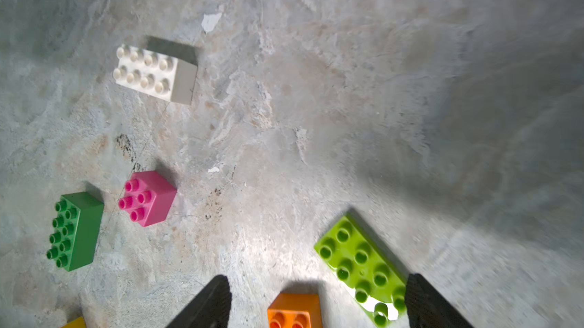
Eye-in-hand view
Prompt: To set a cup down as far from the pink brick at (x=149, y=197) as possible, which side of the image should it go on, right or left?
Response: right

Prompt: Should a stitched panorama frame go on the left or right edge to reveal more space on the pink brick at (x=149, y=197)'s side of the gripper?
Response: left

